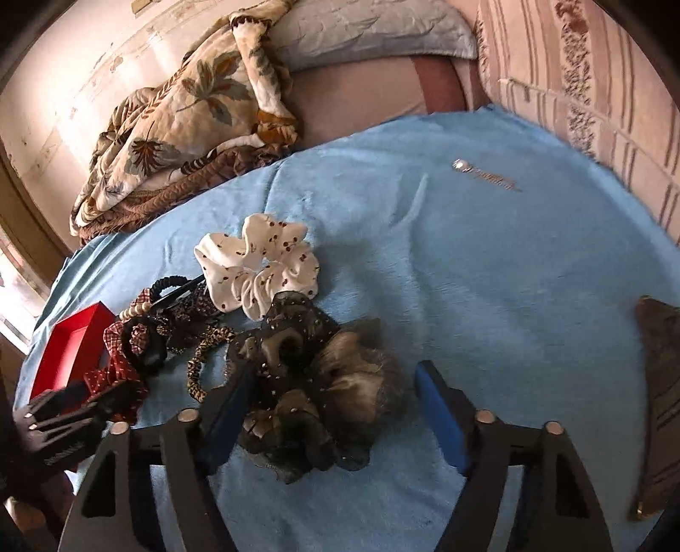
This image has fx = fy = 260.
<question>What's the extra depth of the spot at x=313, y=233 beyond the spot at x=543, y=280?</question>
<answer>By about 10.3 cm.</answer>
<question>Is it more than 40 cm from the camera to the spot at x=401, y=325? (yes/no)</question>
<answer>No</answer>
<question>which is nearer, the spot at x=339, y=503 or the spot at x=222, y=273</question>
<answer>The spot at x=339, y=503 is closer to the camera.</answer>
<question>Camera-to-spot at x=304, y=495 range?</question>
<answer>The spot at x=304, y=495 sits about 10.8 cm away.</answer>
